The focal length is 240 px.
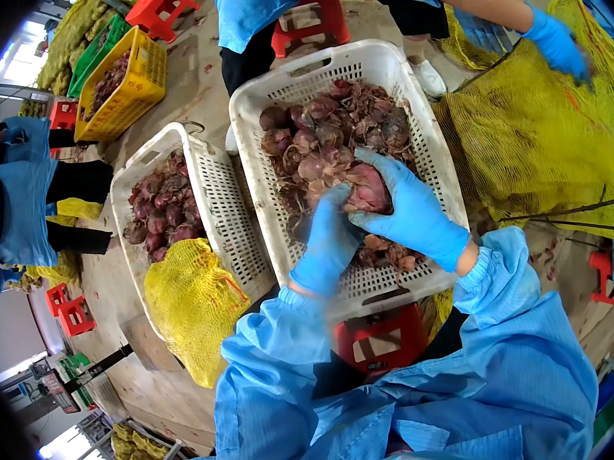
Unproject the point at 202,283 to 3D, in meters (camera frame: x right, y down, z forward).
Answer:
(-0.244, 0.123, 0.501)

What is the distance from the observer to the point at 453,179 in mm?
404

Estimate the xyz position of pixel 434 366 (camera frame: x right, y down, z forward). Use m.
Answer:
(0.230, 0.255, 0.337)

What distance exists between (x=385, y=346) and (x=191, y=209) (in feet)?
2.609

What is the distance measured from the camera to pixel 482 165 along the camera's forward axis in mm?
443

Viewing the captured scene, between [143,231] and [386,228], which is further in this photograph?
[143,231]

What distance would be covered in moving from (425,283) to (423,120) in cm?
36.2

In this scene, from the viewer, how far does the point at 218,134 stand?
32.16 inches

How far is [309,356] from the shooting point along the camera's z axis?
0.275 meters

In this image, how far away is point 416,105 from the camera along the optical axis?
1.386ft

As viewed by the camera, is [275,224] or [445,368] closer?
[445,368]

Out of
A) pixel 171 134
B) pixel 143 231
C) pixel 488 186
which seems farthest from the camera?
pixel 143 231

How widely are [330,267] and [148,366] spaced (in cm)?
137.9

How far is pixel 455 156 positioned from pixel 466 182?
78 millimetres

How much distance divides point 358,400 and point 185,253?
1.655ft

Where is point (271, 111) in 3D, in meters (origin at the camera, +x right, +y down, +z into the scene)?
(-0.099, -0.320, 0.578)

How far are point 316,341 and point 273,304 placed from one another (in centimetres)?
7.5

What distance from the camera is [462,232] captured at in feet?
0.785

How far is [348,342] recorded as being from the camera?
665 mm

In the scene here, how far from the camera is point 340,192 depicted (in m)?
0.260

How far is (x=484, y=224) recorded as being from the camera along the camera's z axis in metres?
0.642

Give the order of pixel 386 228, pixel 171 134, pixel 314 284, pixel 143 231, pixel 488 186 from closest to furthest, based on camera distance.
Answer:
1. pixel 386 228
2. pixel 314 284
3. pixel 488 186
4. pixel 171 134
5. pixel 143 231

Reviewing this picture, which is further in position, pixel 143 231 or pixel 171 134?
pixel 143 231
